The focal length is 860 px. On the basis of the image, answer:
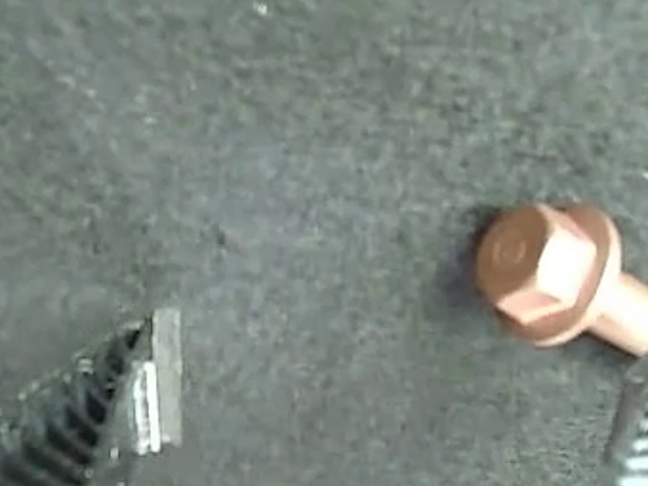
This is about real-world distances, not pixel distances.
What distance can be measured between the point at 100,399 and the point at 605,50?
0.08 metres

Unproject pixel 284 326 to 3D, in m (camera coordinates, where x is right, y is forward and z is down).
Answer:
(-0.006, 0.130, 0.013)

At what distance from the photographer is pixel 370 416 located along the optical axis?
0.14m

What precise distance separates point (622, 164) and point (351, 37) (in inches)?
1.67

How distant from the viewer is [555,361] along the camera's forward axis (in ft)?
0.45

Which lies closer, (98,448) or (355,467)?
(98,448)

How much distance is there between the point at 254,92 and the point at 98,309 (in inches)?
1.59

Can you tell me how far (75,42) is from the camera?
0.355 feet

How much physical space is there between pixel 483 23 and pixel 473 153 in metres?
0.02

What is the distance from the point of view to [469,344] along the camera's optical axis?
135 mm

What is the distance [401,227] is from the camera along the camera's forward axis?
0.410 feet

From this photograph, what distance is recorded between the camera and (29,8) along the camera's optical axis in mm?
106

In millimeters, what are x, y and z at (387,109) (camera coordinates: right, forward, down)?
(8, 117, -18)

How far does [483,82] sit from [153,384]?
6.0 cm

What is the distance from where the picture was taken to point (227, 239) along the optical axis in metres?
0.12

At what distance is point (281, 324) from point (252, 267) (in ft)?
0.04

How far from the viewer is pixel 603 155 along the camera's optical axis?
123mm

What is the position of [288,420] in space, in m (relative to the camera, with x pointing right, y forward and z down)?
(-0.006, 0.138, 0.028)

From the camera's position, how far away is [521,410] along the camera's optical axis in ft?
0.47
